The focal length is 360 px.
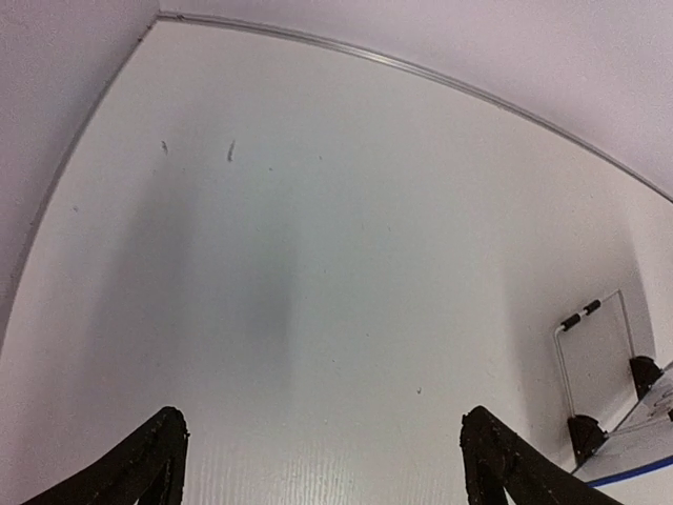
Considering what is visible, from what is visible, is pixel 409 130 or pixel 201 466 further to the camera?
pixel 409 130

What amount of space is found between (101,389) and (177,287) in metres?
0.10

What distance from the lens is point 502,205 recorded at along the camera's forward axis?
1.213 feet

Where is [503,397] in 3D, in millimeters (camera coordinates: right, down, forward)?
(161, 139, 282)

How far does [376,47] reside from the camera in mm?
443

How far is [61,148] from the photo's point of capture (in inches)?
11.17

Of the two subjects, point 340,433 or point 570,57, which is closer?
point 340,433

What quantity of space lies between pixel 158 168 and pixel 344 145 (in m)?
0.18

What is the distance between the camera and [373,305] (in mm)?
290

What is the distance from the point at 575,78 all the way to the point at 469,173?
0.28 metres

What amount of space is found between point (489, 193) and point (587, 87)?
29.5 centimetres

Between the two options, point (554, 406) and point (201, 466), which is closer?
point (201, 466)

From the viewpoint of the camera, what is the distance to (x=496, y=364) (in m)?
0.29

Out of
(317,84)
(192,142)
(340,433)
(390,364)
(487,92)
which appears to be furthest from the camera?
(487,92)

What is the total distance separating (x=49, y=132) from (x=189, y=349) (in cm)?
25.1

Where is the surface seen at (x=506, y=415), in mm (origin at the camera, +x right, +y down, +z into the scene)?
(164, 155, 276)

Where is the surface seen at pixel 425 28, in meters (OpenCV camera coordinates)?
(0.130, -0.288, 0.403)

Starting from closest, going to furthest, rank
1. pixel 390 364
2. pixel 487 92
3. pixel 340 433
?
pixel 340 433 < pixel 390 364 < pixel 487 92

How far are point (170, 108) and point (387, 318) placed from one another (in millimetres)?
289

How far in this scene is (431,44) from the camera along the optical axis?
42.4 cm

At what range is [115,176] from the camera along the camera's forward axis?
0.920 ft

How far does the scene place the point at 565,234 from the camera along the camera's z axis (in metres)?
0.38

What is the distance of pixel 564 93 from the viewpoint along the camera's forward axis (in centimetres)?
44.2
